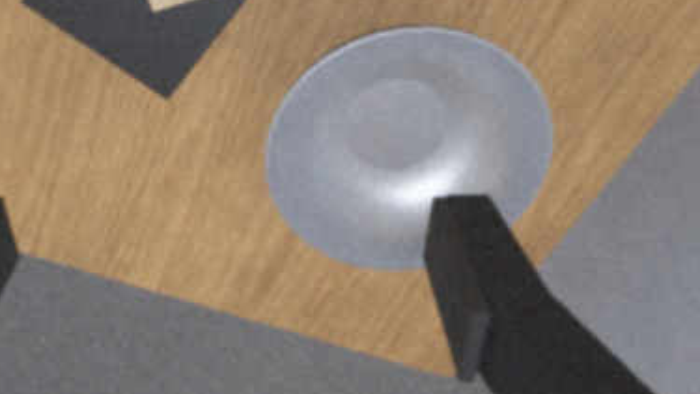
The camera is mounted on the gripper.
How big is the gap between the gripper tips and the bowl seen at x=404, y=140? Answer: It measures 370 mm.
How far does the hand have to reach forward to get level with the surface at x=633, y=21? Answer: It's 315 mm.
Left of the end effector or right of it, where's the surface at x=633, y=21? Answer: Right!
